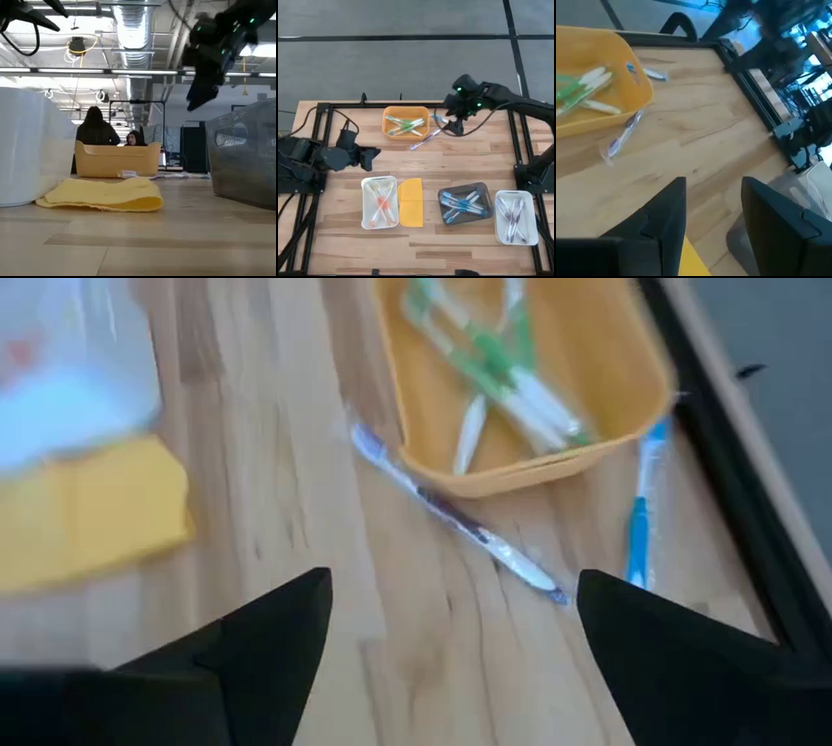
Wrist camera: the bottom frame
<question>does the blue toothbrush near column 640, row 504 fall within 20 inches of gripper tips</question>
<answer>Yes</answer>
